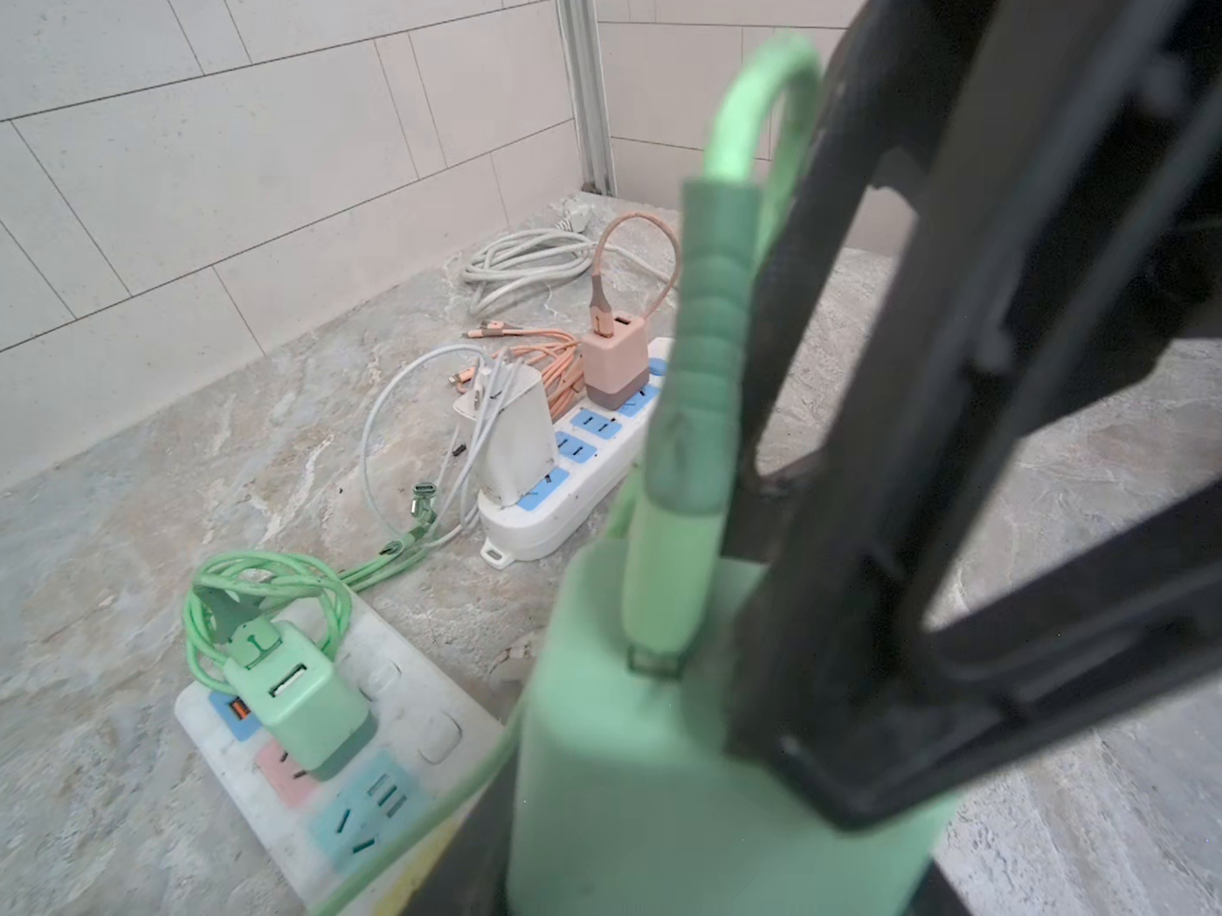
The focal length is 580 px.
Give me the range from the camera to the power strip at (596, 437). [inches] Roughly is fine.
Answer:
15
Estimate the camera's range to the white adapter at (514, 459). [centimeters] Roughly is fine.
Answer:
32
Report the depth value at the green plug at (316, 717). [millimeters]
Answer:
215
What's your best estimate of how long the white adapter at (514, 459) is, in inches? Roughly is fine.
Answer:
3
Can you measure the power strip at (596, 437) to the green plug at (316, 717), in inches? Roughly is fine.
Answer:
8
